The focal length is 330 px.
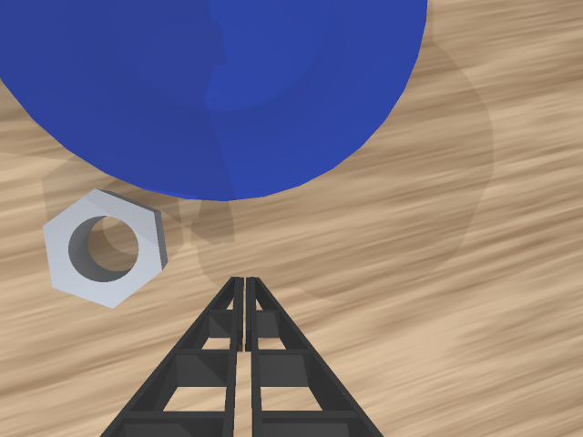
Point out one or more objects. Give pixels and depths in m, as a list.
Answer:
- nut [78,259]: 0.118 m

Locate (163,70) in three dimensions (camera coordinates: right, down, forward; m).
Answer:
(-0.053, -0.061, 0.132)

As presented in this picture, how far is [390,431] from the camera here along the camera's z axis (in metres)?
0.17

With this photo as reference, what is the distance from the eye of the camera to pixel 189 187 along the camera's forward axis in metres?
0.12

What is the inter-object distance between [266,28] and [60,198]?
0.11 meters

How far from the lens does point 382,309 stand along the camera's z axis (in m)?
0.17

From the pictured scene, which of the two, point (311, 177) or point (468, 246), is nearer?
point (311, 177)

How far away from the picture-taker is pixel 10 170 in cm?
12.2

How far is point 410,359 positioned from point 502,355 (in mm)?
52

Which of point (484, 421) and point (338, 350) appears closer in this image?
point (338, 350)

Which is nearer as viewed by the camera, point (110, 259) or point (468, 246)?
point (110, 259)

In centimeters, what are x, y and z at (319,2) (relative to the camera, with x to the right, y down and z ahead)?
(1.2, -9.5, 14.9)

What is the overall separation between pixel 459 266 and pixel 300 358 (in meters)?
0.12

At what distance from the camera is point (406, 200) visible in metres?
0.17

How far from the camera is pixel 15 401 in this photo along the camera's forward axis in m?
0.12

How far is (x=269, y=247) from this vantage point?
0.15 metres

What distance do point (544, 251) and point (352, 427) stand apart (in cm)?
17.2

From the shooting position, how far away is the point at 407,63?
0.15m
